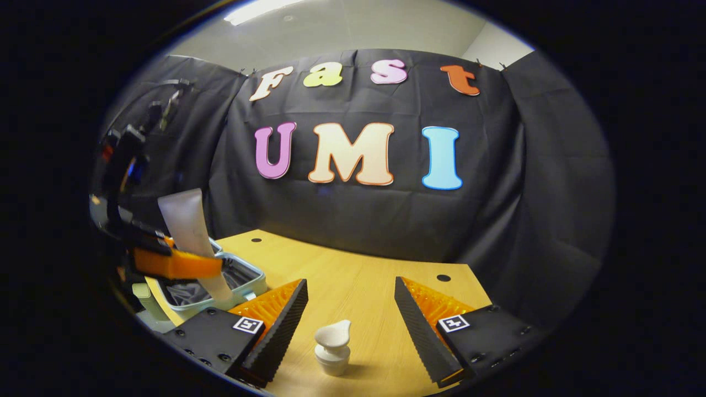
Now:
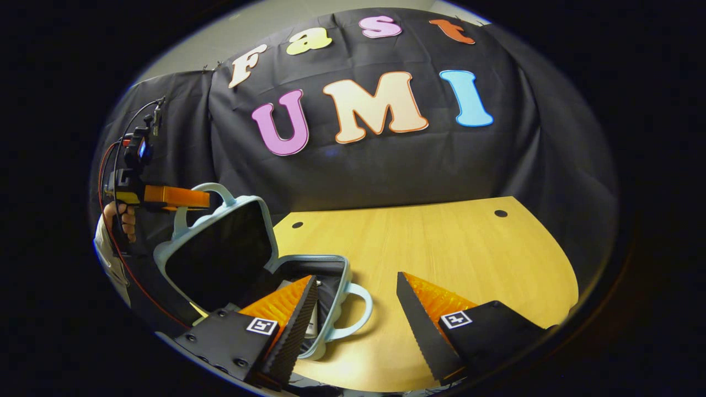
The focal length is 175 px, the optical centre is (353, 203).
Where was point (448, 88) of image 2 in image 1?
[425, 146]
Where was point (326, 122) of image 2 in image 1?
[307, 159]
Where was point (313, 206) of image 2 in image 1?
[277, 230]
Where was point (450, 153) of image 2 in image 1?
[407, 210]
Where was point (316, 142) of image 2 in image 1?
[293, 174]
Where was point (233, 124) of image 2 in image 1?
[239, 135]
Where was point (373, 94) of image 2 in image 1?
[352, 142]
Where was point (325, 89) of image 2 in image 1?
[316, 128]
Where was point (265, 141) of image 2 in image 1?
[256, 160]
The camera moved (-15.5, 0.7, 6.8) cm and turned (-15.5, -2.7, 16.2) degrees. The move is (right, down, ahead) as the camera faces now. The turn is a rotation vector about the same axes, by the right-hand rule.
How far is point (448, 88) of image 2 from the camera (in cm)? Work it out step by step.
Same point in image 1: (425, 146)
Lens distortion: too large to triangulate
Depth ≈ 47.9 cm
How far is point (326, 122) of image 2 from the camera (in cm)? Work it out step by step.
Same point in image 1: (307, 159)
Lens distortion: too large to triangulate
Depth ≈ 63.5 cm
